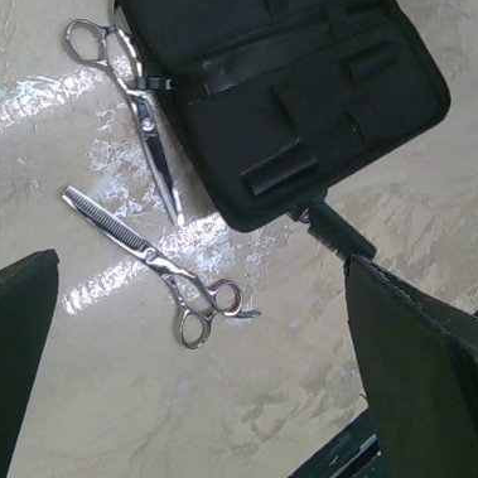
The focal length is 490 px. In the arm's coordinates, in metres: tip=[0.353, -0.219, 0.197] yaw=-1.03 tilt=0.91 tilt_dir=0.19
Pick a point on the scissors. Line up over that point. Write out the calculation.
Scissors: pixel (112, 228)
Spot straight below the gripper: (95, 217)
Gap right in the picture ≈ 0.011 m
Gap up in the picture ≈ -0.008 m
Picture right, in the arm's axes = (cos(yaw), sin(yaw)) = (cos(-1.03), sin(-1.03)) = (0.515, -0.857)
Picture up, in the arm's axes = (-sin(yaw), cos(yaw)) = (0.857, 0.515)
Move = gap right · picture right + gap up · picture up = 0.011 · (0.515, -0.857) + (-0.008) · (0.857, 0.515) = (-0.001, -0.014) m
Goal = tip + move = (0.353, -0.219) + (-0.001, -0.014) = (0.352, -0.233) m
Length of the move = √((-0.001)² + (-0.014)²) = 0.014 m
Lined up before the move (within 0.02 m)? 0.014 < 0.02, so yes
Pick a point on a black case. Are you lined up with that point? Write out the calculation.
Black case: pixel (303, 75)
Spot straight below the gripper: (95, 217)
Gap right in the picture ≈ 0.148 m
Gap up in the picture ≈ 0.101 m
Picture right, in the arm's axes = (cos(yaw), sin(yaw)) = (cos(-1.03), sin(-1.03)) = (0.515, -0.857)
Picture up, in the arm's axes = (-sin(yaw), cos(yaw)) = (0.857, 0.515)
Move = gap right · picture right + gap up · picture up = 0.148 · (0.515, -0.857) + 0.101 · (0.857, 0.515) = (0.163, -0.075) m
Goal = tip + move = (0.353, -0.219) + (0.163, -0.075) = (0.516, -0.294) m
Length of the move = √(0.163² + (-0.075)²) = 0.179 m
Lined up (within 0.02 m)? 0.179 ≥ 0.02, so no
